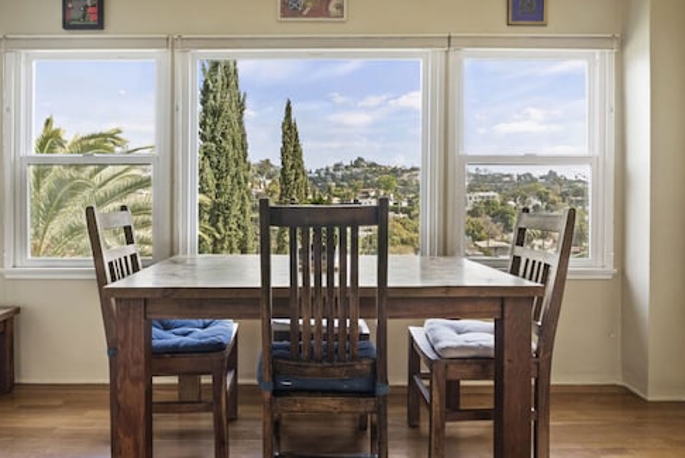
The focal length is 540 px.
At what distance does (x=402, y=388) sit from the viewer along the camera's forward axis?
311cm

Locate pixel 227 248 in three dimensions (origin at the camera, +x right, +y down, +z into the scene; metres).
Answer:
(-0.69, 0.12, 3.21)

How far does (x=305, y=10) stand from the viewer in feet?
10.00

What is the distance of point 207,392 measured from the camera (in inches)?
117

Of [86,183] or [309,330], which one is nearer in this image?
[309,330]

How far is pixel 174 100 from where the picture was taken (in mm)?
3083

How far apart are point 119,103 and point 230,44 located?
29.9 inches

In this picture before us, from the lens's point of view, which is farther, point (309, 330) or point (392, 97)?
point (392, 97)

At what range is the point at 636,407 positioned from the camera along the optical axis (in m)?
2.88

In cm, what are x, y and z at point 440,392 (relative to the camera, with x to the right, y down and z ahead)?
(37, 62, 210)

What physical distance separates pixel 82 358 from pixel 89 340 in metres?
0.11

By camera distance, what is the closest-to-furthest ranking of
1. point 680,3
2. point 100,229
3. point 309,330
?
point 309,330 < point 100,229 < point 680,3

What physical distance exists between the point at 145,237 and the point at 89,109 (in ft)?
2.75

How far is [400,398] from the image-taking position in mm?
2977

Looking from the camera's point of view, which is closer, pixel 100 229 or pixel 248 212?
pixel 100 229

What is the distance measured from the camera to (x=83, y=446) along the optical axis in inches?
91.8

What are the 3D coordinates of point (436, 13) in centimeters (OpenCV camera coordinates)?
(54, -124, 308)

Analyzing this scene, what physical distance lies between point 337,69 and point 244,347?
5.63 feet

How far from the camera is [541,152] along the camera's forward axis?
10.7ft

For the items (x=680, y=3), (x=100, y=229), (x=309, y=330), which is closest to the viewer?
(x=309, y=330)

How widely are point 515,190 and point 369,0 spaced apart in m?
1.40

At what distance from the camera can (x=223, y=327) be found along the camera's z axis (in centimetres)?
241

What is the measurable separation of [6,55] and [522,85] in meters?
3.03
